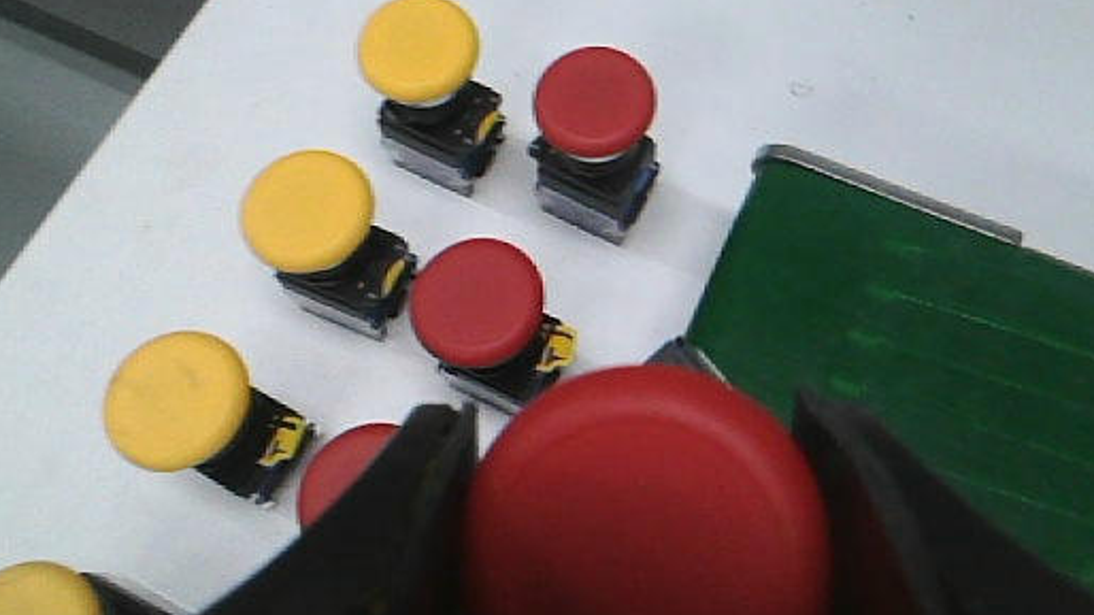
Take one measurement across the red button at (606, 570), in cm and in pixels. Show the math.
Physical span ≈ 3.5 cm
Edge pixels: (467, 570), (829, 570)
Span in pixels = 829 − 467 = 362 px
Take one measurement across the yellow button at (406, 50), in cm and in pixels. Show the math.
Physical span ≈ 3.7 cm
Edge pixels: (358, 50), (477, 50)
Span in pixels = 477 − 358 = 119 px
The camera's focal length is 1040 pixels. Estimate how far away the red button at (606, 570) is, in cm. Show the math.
Distance = focal length × physical span / span in pixels = 1040 × 3.5 / 362 = 10.1 cm
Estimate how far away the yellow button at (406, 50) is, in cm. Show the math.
Distance = focal length × physical span / span in pixels = 1040 × 3.7 / 119 = 32.3 cm
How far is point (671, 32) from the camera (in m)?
0.414
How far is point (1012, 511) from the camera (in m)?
0.278
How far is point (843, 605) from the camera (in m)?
0.102
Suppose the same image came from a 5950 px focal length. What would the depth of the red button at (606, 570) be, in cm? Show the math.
Distance = focal length × physical span / span in pixels = 5950 × 3.5 / 362 = 57.5 cm
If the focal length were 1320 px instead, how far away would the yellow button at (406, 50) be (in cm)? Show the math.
Distance = focal length × physical span / span in pixels = 1320 × 3.7 / 119 = 41.0 cm
